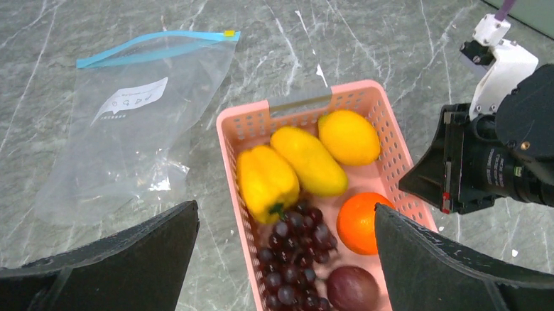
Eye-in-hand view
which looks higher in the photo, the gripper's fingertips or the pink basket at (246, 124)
The pink basket at (246, 124) is higher in the photo.

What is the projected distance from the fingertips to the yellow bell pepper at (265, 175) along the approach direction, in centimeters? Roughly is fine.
14 cm along the approach axis.

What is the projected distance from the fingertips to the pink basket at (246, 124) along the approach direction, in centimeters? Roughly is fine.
21 cm along the approach axis.

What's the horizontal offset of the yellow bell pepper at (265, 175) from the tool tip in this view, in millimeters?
About 32 mm to the left, I think.

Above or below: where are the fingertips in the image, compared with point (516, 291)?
In the image, the fingertips are above point (516, 291).

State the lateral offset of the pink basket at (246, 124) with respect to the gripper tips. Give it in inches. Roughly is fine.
2 in to the left, approximately.

